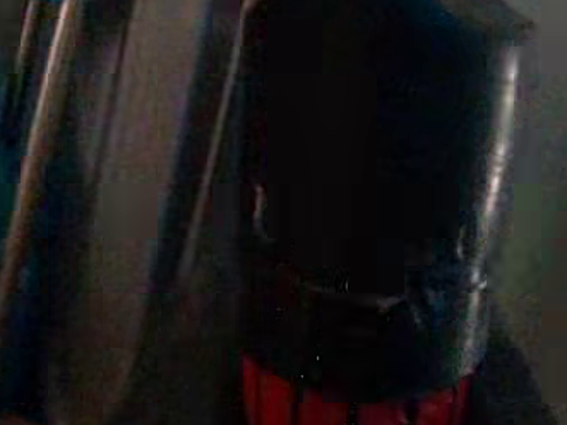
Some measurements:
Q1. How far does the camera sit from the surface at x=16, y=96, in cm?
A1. approx. 81.8 cm

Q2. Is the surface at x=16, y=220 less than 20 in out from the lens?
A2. nope

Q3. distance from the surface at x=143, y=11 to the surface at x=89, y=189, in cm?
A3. approx. 18.3 cm

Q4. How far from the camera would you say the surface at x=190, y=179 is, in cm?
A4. approx. 45.4 cm

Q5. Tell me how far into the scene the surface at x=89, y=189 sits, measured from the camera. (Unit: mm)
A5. approx. 649 mm

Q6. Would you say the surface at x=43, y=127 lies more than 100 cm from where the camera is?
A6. nope

